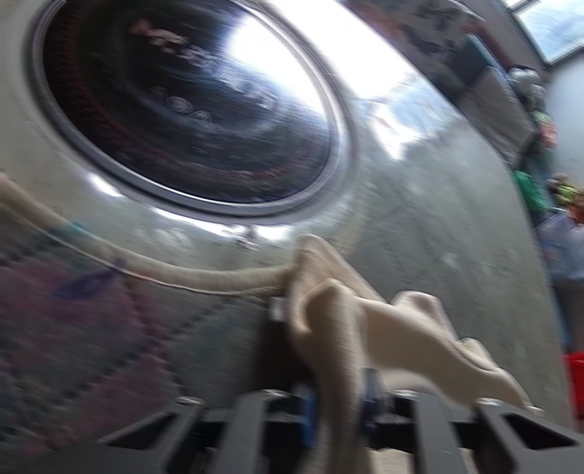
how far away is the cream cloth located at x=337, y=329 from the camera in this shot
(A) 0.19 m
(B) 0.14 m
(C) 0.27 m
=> (B) 0.14 m
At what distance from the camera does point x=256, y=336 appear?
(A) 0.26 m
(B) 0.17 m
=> (B) 0.17 m
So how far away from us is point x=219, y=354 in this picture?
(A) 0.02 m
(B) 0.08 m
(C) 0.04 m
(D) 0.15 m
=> (D) 0.15 m
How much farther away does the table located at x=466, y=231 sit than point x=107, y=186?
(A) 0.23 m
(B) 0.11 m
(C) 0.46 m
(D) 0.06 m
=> (A) 0.23 m
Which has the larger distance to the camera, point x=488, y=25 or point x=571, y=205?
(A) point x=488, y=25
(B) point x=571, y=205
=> (A) point x=488, y=25
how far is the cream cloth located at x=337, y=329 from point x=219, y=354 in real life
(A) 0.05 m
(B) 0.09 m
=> (A) 0.05 m
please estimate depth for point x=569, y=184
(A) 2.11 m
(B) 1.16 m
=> (A) 2.11 m
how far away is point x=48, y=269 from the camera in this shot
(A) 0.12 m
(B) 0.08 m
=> (A) 0.12 m
